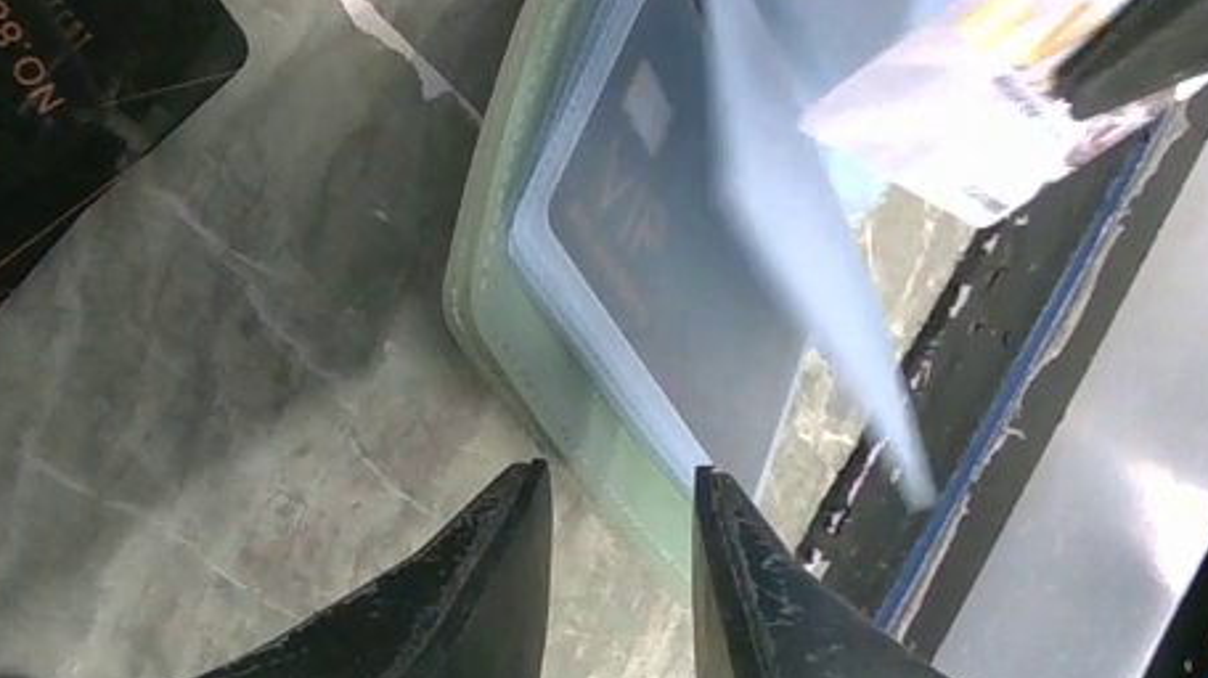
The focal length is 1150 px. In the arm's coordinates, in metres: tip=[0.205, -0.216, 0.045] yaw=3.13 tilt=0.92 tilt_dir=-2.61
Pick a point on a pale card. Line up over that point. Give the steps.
Pale card: pixel (1005, 48)
Spot straight below the gripper: (429, 392)
Gap right in the picture ≈ 0.060 m
Gap up in the picture ≈ 0.051 m
Picture right, in the arm's axes = (cos(yaw), sin(yaw)) = (cos(3.13), sin(3.13)) = (-1.000, 0.012)
Picture up, in the arm's axes = (-sin(yaw), cos(yaw)) = (-0.012, -1.000)
Move = gap right * picture right + gap up * picture up = 0.060 * (-1.000, 0.012) + 0.051 * (-0.012, -1.000) = (-0.061, -0.050) m
New position = tip + move = (0.205, -0.216) + (-0.061, -0.050) = (0.144, -0.266) m
Distance to move = sqrt((-0.061)^2 + (-0.050)^2) = 0.079 m
Lined up to begin with (within 0.02 m)? 0.079 >= 0.02, so no
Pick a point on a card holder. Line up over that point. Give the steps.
Card holder: pixel (660, 244)
Spot straight below the gripper: (429, 392)
Gap right in the picture ≈ 0.047 m
Gap up in the picture ≈ 0.013 m
Picture right, in the arm's axes = (cos(yaw), sin(yaw)) = (cos(3.13), sin(3.13)) = (-1.000, 0.012)
Picture up, in the arm's axes = (-sin(yaw), cos(yaw)) = (-0.012, -1.000)
Move = gap right * picture right + gap up * picture up = 0.047 * (-1.000, 0.012) + 0.013 * (-0.012, -1.000) = (-0.047, -0.012) m
New position = tip + move = (0.205, -0.216) + (-0.047, -0.012) = (0.158, -0.228) m
Distance to move = sqrt((-0.047)^2 + (-0.012)^2) = 0.049 m
Lined up to begin with (within 0.02 m)? 0.049 >= 0.02, so no
